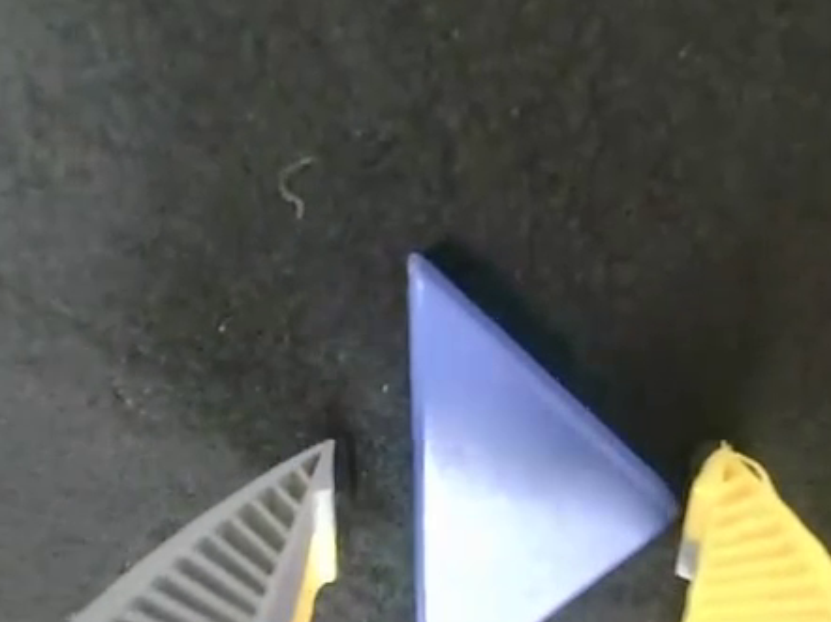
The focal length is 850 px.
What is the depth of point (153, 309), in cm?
9.6
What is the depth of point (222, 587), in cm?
9.4
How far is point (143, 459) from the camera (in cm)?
10.3
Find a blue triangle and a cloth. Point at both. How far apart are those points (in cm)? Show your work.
Blue triangle: pixel (504, 487), depth ~ 10.5 cm
Cloth: pixel (89, 124), depth ~ 8.8 cm
Gap across the image ~ 6.1 cm
Depth gap = 10.5 - 8.8 = 1.7 cm
Total distance = sqrt(gap across the image**2 + depth gap**2) = sqrt(6.1**2 + 1.7**2) = 6.3 cm
